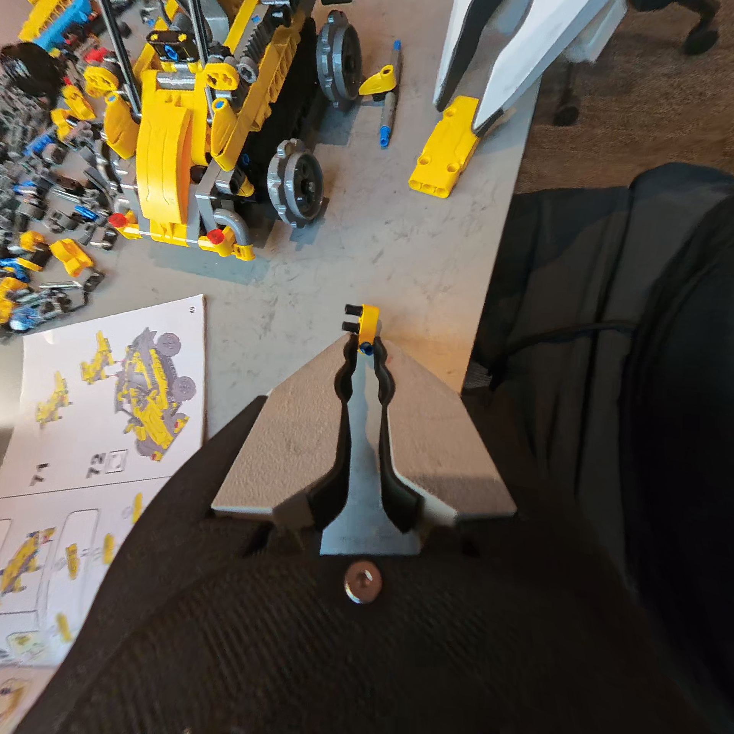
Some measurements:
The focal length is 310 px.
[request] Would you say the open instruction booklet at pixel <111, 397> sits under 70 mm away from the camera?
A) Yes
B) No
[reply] B
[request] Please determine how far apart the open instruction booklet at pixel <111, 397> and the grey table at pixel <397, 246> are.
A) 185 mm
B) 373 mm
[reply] A
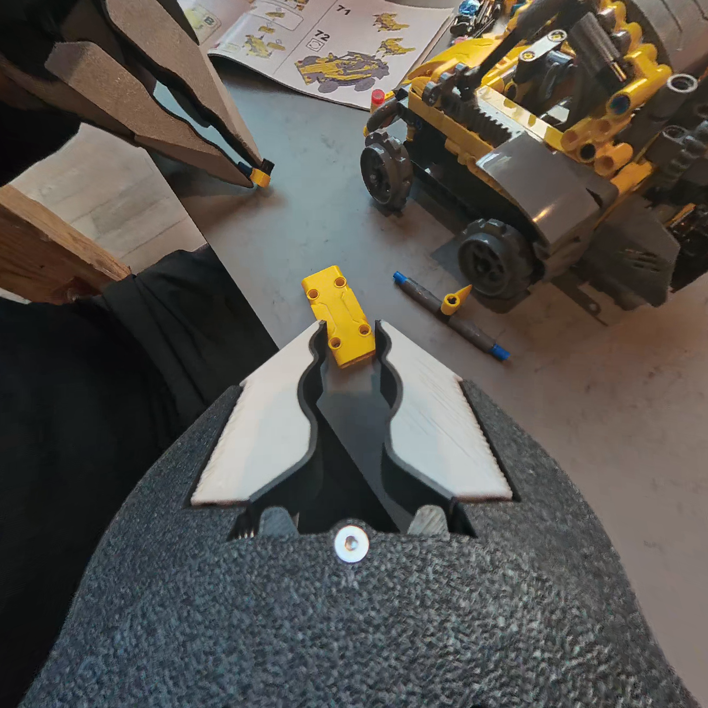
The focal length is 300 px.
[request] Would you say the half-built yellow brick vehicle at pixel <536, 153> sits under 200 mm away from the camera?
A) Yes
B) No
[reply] A
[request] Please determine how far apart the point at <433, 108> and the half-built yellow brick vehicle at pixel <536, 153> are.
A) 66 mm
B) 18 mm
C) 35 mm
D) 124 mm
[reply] A
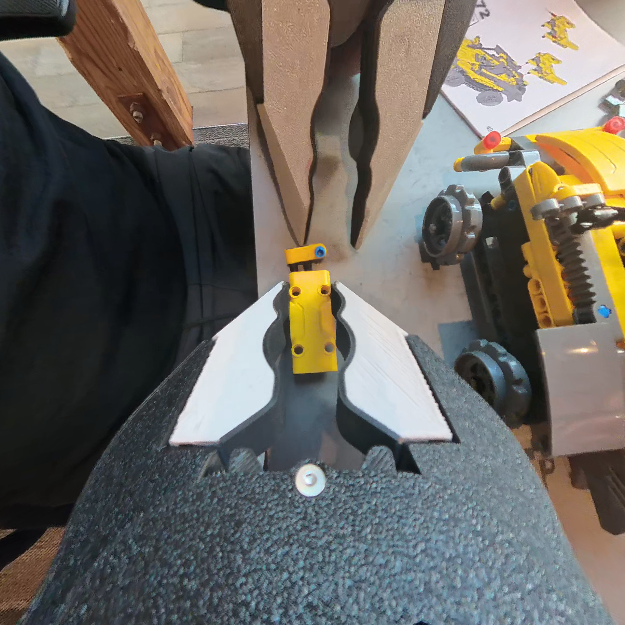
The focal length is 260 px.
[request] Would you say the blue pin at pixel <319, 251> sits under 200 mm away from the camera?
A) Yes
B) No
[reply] A
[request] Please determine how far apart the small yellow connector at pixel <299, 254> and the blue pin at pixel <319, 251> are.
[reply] 12 mm.
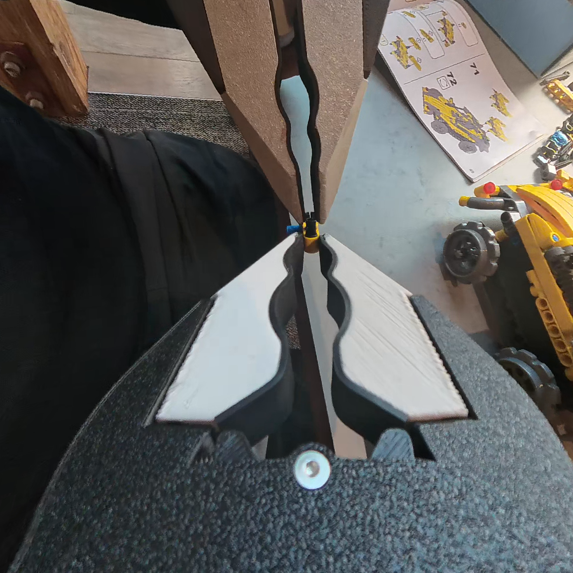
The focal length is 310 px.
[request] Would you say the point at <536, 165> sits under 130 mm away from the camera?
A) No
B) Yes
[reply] A
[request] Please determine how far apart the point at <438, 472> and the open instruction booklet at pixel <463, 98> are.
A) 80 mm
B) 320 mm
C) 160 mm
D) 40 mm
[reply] B
